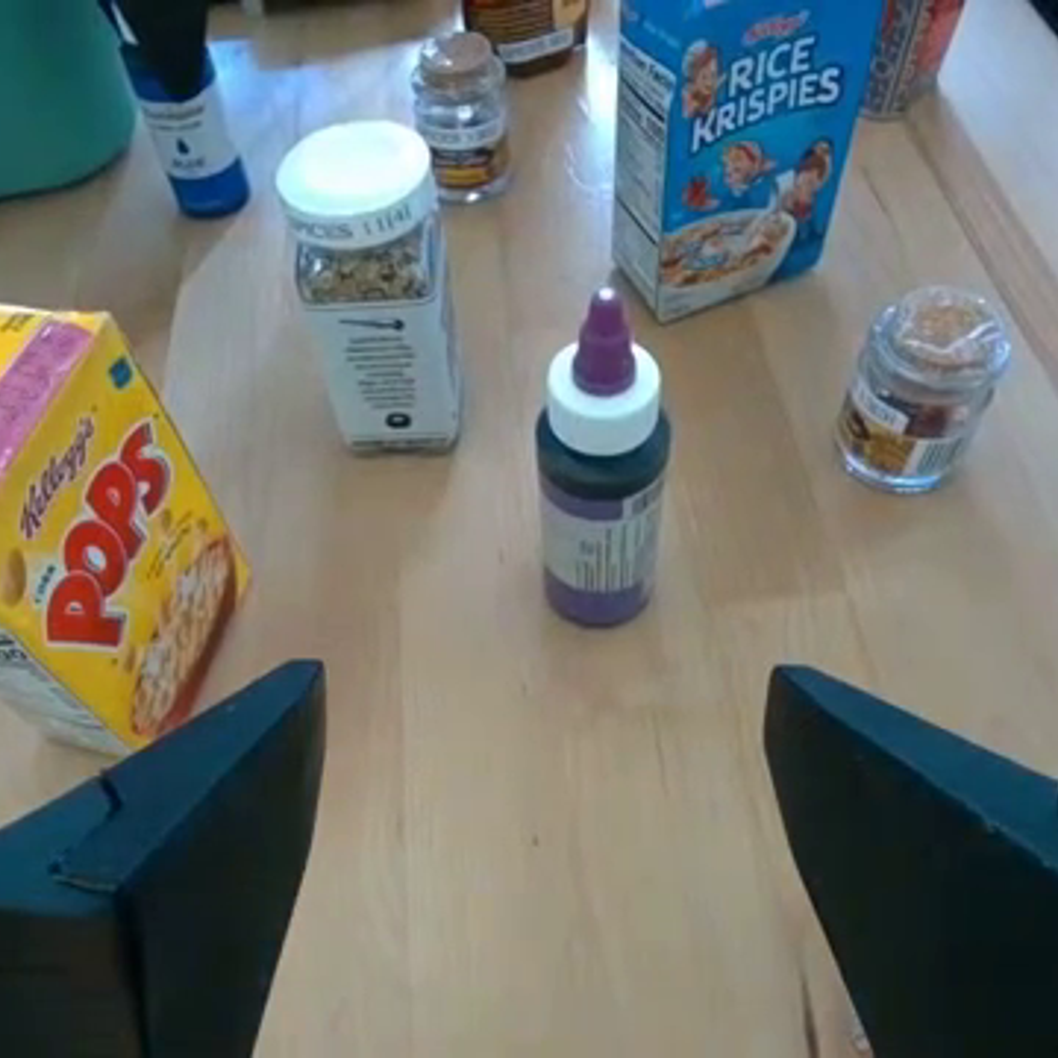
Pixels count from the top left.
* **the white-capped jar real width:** 4.5 cm
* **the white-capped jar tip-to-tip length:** 10.9 cm
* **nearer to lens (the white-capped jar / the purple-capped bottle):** The purple-capped bottle
